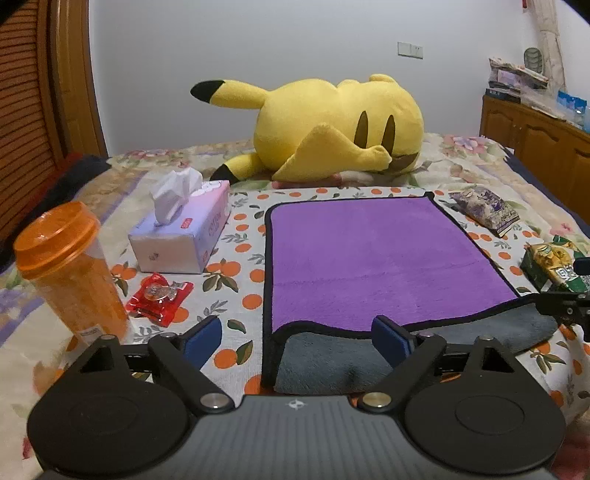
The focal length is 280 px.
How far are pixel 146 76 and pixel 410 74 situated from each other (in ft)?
5.199

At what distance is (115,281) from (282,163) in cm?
39.0

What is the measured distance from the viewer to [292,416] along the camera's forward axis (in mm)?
55

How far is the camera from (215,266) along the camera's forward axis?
31.6cm

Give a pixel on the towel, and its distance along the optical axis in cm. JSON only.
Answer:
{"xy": [372, 255], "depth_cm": 32.0}

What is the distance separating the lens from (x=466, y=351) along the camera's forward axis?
0.279 feet

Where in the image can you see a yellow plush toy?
[332, 126]

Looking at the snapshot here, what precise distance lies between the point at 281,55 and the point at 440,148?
1042 mm

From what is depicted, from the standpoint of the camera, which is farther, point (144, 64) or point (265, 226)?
point (144, 64)

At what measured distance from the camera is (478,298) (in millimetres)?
252

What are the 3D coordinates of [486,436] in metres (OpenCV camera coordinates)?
(0.040, 0.038, 0.038)

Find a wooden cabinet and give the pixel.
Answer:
[535, 129]

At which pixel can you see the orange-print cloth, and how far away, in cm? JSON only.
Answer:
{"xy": [243, 244], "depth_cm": 35.3}

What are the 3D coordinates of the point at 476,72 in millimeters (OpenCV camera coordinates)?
(1189, -1218, 1218)

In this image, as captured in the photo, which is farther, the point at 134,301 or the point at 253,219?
the point at 253,219

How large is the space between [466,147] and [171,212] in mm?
963

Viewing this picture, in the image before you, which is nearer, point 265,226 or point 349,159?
point 265,226

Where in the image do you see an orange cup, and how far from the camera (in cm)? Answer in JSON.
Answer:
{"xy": [70, 270], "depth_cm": 14.5}

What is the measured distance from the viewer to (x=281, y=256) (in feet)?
1.063

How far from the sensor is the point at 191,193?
0.347 m

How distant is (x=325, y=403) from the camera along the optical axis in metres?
0.060

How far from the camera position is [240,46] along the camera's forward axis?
3.839 ft

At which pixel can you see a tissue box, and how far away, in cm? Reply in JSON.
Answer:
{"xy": [184, 233], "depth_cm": 27.5}
